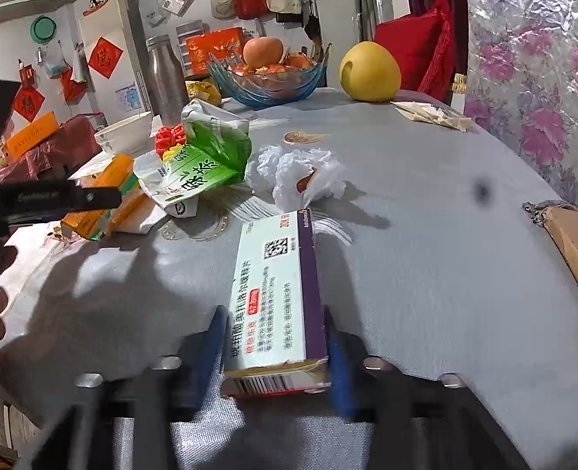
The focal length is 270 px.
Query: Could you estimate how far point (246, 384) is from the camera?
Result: approximately 9.0 cm
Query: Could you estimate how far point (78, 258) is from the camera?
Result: approximately 19.2 cm
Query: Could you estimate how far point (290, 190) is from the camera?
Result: approximately 18.8 cm
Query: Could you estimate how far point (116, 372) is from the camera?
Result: approximately 11.0 cm
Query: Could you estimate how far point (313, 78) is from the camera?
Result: approximately 45.2 cm
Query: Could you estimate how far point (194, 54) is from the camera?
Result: approximately 168.5 cm
